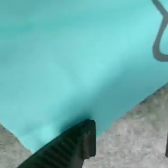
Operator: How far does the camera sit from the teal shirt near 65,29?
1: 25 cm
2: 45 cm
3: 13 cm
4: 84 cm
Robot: 3
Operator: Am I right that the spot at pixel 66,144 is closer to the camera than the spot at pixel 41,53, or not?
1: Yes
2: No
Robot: 1
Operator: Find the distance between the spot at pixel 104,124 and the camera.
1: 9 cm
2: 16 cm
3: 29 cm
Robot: 2
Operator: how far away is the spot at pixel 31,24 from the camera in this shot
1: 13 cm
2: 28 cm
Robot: 1
